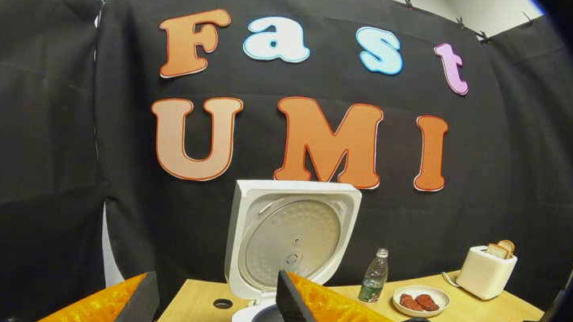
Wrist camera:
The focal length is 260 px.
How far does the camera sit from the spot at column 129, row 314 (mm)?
75 mm
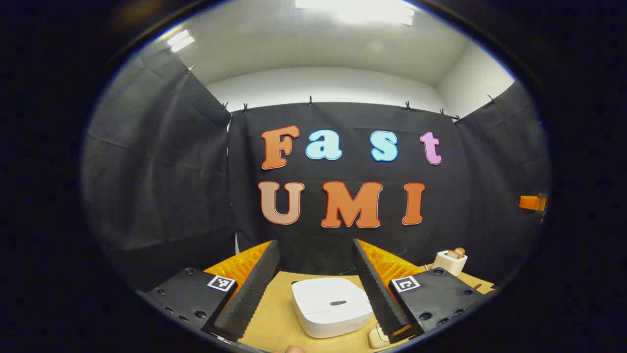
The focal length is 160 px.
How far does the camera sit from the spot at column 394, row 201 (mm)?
859 mm
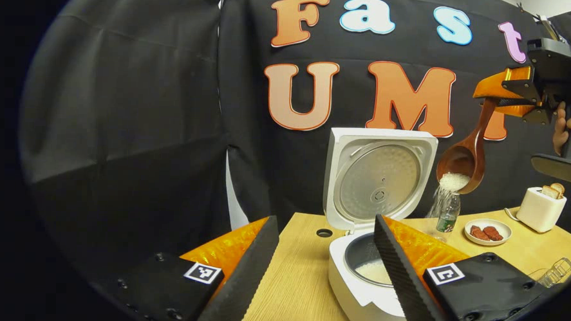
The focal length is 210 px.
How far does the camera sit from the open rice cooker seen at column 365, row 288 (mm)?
238 mm
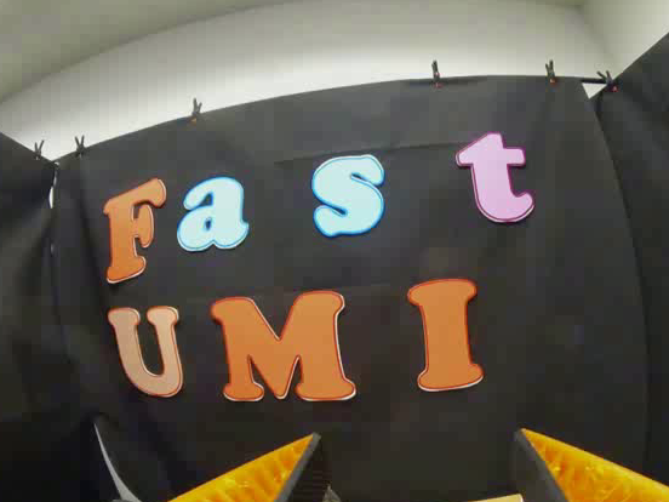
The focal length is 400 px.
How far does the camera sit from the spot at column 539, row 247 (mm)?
888 mm
